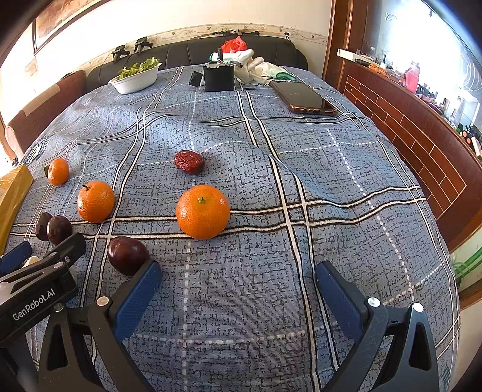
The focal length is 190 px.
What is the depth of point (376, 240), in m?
0.11
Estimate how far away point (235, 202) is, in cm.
14.3
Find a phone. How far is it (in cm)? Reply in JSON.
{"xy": [302, 99], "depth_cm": 24.3}
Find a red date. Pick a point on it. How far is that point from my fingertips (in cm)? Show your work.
Where the fingertips would meet: at (239, 259), depth ≈ 12.9 cm
Red date: at (188, 161), depth ≈ 15.3 cm
Ahead = object depth - fingertip depth = 15.3 - 12.9 = 2.4 cm
Right of the fingertips ≈ -4.4 cm
Down from the fingertips ≈ -7.7 cm
Distance = √(ahead² + right² + down²) = √(2.4² + (-4.4)² + (-7.7)²) = 9.2 cm
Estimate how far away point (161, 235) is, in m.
0.13
